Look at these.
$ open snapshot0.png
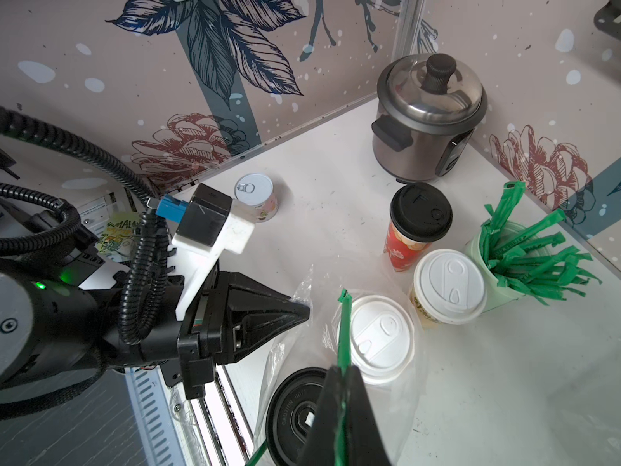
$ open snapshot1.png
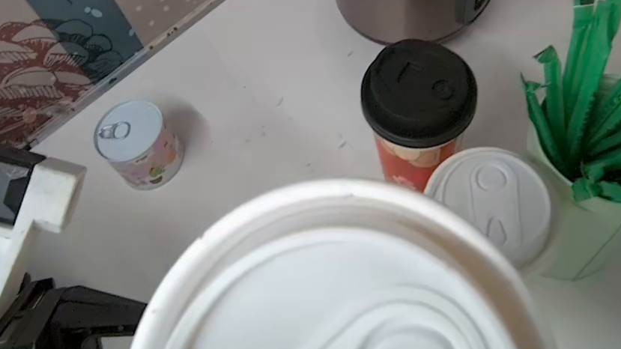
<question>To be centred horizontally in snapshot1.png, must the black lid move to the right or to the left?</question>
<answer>left</answer>
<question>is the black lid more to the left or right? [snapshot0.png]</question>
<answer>right</answer>
